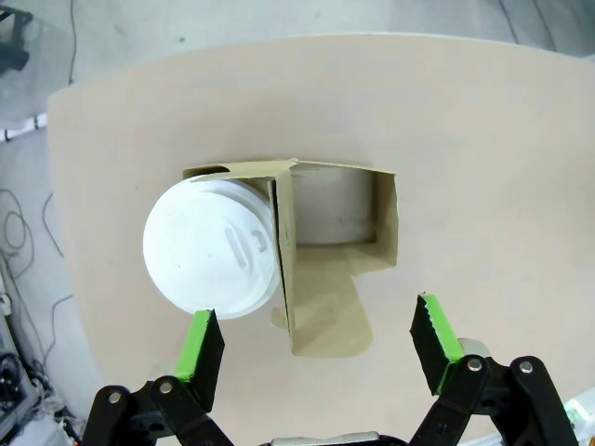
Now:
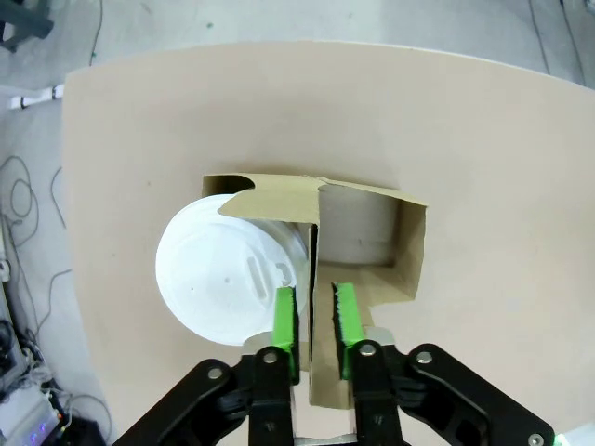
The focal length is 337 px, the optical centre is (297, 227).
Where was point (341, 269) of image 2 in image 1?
[326, 249]
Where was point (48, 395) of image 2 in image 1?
[62, 424]
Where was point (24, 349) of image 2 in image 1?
[33, 380]
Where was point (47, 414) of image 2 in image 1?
[64, 443]
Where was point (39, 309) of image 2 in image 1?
[44, 339]
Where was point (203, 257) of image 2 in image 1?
[185, 236]
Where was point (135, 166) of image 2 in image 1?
[120, 175]
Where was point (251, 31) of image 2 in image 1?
[222, 41]
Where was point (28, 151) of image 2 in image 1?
[17, 183]
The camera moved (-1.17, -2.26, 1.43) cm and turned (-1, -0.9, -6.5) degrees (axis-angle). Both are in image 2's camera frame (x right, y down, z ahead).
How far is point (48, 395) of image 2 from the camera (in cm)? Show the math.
Match in image 1: (62, 424)
Lens distortion: too large to triangulate
Estimated depth ≈ 138.1 cm
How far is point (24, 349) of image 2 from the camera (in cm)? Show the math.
Match in image 1: (33, 380)
Lens distortion: too large to triangulate
Estimated depth ≈ 134.0 cm
